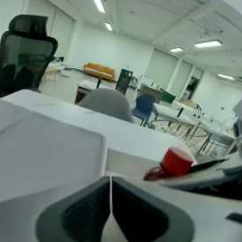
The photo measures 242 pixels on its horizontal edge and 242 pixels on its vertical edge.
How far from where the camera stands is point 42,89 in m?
2.81

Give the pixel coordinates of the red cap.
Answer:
[177, 159]

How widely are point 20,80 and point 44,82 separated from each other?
2889mm

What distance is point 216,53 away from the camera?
3633 millimetres

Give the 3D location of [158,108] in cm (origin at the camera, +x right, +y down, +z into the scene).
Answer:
(56.4, -18.1, 194.5)

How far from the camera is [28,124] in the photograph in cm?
18.8

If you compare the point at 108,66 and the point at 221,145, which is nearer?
the point at 221,145

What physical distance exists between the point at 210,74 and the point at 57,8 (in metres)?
6.27

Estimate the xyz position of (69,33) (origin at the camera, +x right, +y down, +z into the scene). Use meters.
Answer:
(-2.116, -3.664, 4.504)

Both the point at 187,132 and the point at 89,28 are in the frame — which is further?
the point at 89,28

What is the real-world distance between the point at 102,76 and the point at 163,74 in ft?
8.08

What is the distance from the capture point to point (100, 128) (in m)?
0.39

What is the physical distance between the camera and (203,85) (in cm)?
485.4

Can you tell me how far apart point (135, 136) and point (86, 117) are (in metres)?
0.17

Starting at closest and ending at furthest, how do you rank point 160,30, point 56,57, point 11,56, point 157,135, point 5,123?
point 5,123, point 157,135, point 11,56, point 160,30, point 56,57

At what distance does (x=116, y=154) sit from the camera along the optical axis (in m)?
0.25

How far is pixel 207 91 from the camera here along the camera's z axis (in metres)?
4.94

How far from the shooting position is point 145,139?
429 millimetres
